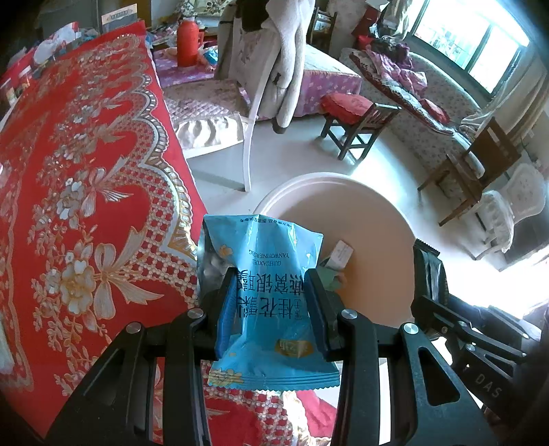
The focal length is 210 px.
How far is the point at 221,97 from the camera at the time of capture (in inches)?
28.48

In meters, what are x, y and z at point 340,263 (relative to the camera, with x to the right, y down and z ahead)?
(0.127, 0.072, 0.373)

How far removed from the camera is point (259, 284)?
11.2cm

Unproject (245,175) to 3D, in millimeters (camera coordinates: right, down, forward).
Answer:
(-123, -236, 992)

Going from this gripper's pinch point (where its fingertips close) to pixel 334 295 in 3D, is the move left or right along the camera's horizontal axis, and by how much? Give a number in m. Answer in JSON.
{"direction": "right", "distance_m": 0.029}

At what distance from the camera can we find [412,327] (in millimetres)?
63

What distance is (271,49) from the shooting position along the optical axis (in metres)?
0.445

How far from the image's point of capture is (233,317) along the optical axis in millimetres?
94

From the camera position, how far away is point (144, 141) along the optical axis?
0.667 ft

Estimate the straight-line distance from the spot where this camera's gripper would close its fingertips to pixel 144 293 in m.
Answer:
0.099

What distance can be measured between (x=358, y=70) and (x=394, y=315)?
7.873 ft

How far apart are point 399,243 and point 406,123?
1.936 m

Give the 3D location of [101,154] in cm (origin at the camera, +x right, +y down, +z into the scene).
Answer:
(-20.9, -8.6, 18.7)

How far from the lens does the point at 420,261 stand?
0.149 meters

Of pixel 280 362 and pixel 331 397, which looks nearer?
pixel 280 362

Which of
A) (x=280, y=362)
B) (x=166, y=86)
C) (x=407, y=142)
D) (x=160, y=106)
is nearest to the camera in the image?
(x=280, y=362)

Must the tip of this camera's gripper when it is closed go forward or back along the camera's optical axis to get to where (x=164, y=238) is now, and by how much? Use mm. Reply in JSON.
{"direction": "forward", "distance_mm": 29}

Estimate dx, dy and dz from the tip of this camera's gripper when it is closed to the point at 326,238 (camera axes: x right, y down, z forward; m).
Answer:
(0.112, -0.007, 0.286)

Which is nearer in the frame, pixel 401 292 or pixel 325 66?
pixel 401 292

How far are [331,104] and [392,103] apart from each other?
1017 mm

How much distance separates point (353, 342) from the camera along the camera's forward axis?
0.060m

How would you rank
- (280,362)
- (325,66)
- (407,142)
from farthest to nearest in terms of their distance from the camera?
(407,142) > (325,66) > (280,362)

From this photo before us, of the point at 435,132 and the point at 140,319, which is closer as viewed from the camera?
the point at 140,319

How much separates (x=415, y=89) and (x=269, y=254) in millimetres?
2561

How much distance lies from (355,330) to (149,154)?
0.783ft

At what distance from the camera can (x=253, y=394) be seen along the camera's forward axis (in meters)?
0.116

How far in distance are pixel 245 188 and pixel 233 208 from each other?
0.391ft
